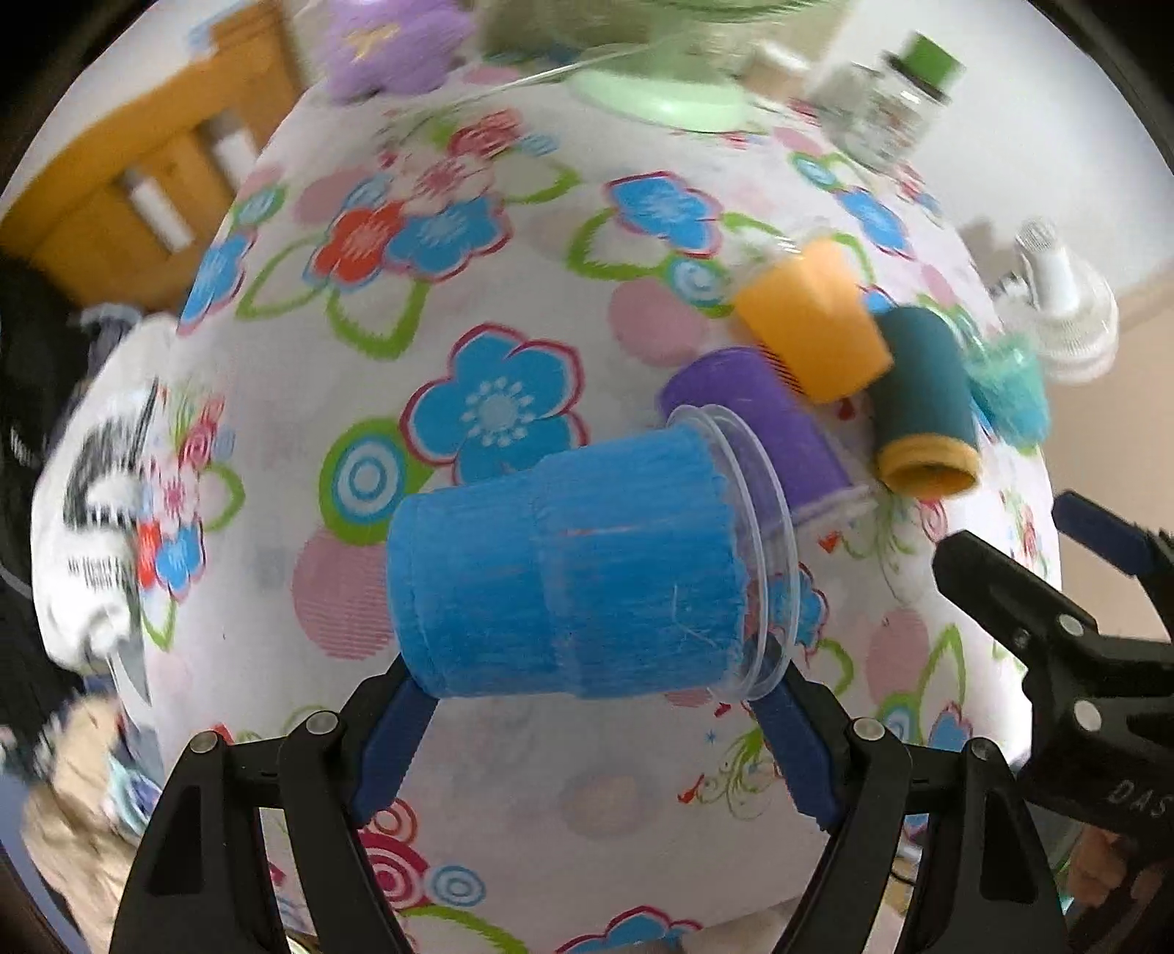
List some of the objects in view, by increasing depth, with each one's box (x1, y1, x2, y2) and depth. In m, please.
1. purple cup: [657, 346, 868, 525], 0.140 m
2. orange cup: [732, 238, 893, 404], 0.176 m
3. white printed cloth: [139, 65, 1059, 954], 0.203 m

